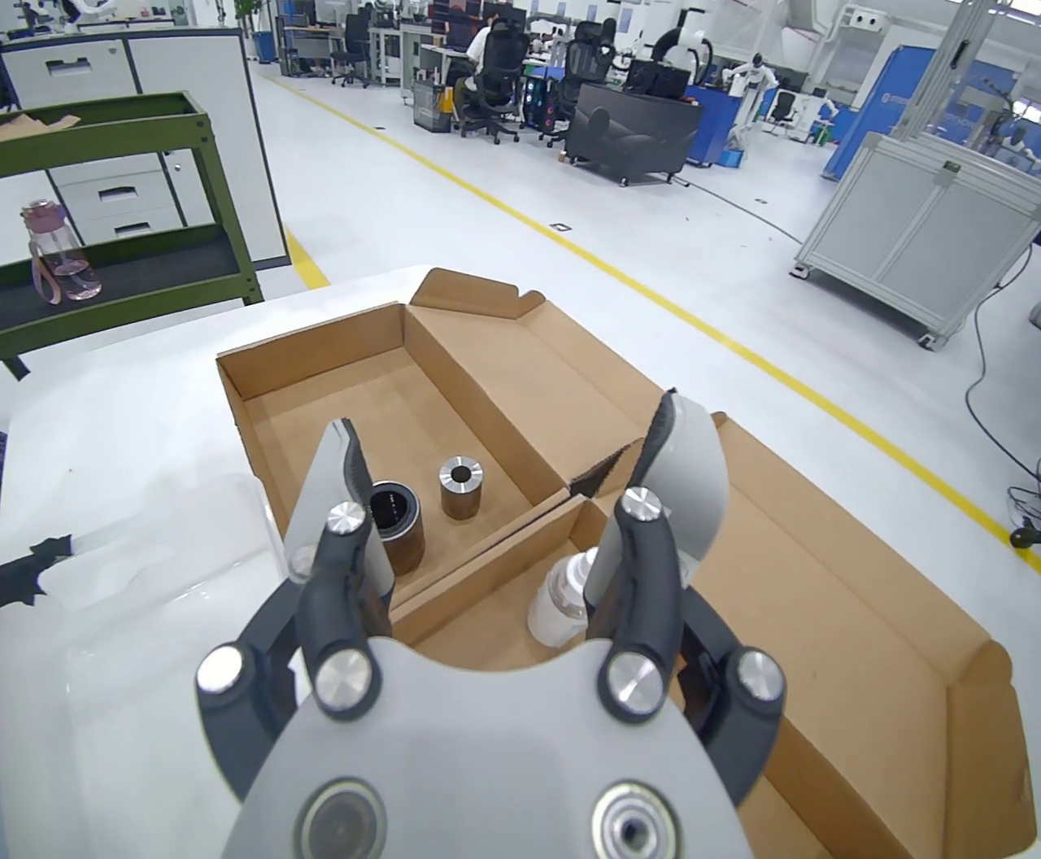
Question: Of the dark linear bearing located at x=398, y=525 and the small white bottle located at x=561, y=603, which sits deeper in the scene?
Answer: the dark linear bearing

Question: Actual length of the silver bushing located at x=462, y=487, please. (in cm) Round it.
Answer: about 6 cm

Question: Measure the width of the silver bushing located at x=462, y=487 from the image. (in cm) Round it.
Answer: about 4 cm

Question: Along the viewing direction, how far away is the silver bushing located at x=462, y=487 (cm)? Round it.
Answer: about 34 cm

